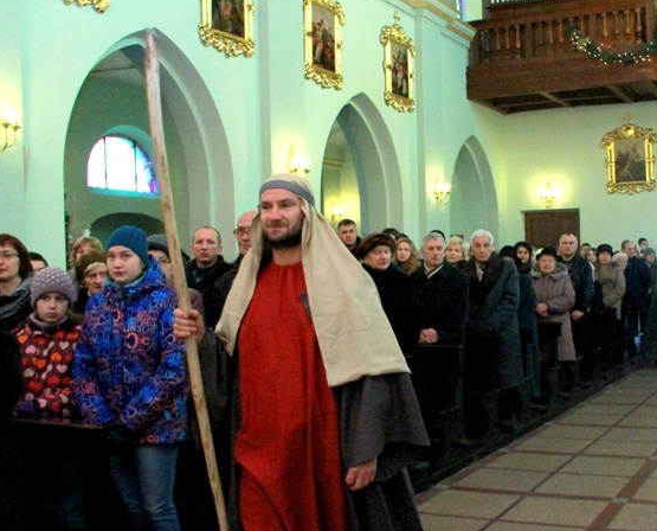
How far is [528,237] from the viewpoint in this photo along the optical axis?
22284 millimetres

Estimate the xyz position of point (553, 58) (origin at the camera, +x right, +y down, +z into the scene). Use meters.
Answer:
(4.32, -3.97, 19.01)

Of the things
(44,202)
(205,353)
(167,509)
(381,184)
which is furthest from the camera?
(381,184)

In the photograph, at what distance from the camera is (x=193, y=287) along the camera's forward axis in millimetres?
6818

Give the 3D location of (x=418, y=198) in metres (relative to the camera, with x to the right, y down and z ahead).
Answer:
(1.60, -1.19, 17.60)

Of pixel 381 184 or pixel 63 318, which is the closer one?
pixel 63 318

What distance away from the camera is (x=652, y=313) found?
13.6 meters

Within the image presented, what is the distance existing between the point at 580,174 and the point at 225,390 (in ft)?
62.4

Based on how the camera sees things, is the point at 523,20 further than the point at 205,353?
Yes

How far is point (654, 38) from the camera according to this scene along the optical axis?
18.1m

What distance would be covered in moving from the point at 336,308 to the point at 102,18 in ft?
26.0

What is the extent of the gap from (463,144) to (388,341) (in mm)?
16771

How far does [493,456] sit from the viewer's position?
788 centimetres

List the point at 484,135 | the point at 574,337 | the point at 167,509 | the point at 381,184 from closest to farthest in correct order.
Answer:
the point at 167,509 < the point at 574,337 < the point at 381,184 < the point at 484,135

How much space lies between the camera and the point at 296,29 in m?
13.5

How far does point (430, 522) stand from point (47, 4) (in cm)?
651

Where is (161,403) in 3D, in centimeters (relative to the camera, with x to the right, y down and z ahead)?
(-72, 60, 427)

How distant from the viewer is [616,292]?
44.8ft

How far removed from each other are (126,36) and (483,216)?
12.5 m

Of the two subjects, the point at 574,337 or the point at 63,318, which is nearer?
the point at 63,318

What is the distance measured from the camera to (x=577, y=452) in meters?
7.96

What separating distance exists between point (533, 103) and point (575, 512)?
1619 centimetres

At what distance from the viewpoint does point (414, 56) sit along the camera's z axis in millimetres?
17426
